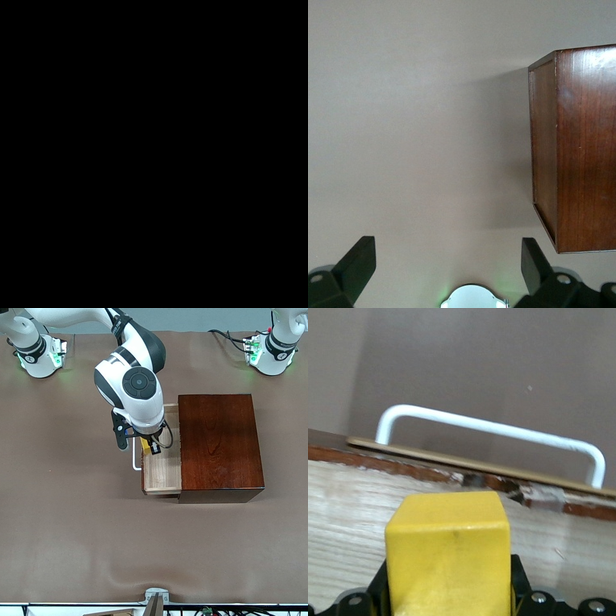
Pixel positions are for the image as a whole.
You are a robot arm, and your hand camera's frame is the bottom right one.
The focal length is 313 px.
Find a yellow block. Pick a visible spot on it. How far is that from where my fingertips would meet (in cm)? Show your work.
Where the fingertips would meet: pixel (453, 568), depth ≈ 16.4 cm
Yellow block: pixel (447, 562), depth ≈ 13.1 cm
Ahead = object depth - fingertip depth = 13.1 - 16.4 = -3.3 cm
Right of the fingertips ≈ 0.0 cm
Down from the fingertips ≈ -1.4 cm
Straight-line distance = √(ahead² + right² + down²) = √((-3.3)² + 0.0² + (-1.4)²) = 3.6 cm
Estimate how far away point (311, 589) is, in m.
0.255
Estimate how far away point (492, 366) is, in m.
0.354
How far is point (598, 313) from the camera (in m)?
0.351
